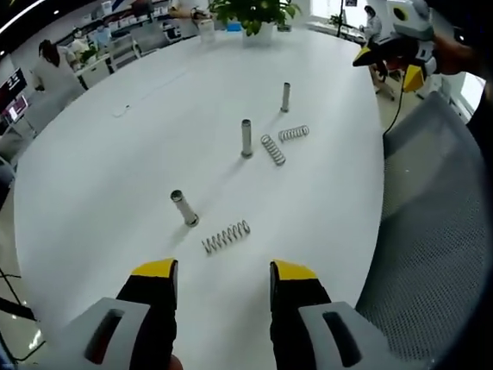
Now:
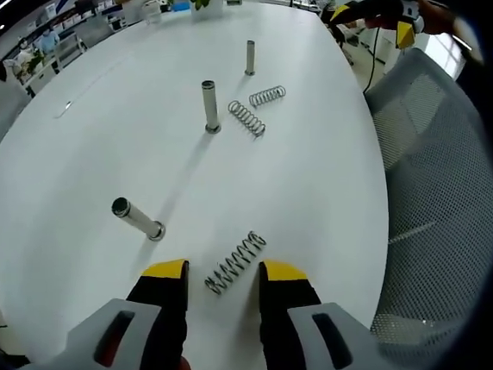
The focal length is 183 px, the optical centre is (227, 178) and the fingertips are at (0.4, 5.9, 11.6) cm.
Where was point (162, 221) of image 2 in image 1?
[198, 214]
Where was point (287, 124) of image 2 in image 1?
[305, 159]
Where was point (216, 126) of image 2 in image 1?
[250, 153]
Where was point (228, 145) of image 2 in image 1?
[257, 169]
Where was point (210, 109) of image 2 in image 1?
[246, 140]
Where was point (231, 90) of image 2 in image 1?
[266, 124]
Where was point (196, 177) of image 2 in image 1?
[228, 188]
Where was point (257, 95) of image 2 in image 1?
[285, 132]
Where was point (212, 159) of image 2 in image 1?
[242, 178]
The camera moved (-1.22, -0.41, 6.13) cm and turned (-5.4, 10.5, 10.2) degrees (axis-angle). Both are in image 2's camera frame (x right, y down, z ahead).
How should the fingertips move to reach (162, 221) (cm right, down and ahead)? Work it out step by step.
Match in image 1: (198, 214)
Lens distortion: too large to triangulate
Depth ≈ 14.5 cm
Right of the camera ≈ -5.5 cm
Down from the camera ≈ 3.6 cm
From the fingertips = (right, down, depth) - fingertips = (-5.5, 3.6, 14.5) - (0.4, 5.9, 11.6) = (-5.9, -2.3, 2.9) cm
Between the fingers? no
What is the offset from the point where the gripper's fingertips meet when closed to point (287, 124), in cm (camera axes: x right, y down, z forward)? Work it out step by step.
Match in image 1: (305, 159)
Lens distortion: too large to triangulate
Depth ≈ 19.7 cm
Right of the camera ≈ 6.9 cm
Down from the camera ≈ -6.2 cm
From the fingertips = (right, down, depth) - fingertips = (6.9, -6.2, 19.7) - (0.4, 5.9, 11.6) = (6.5, -12.1, 8.1) cm
Between the fingers? no
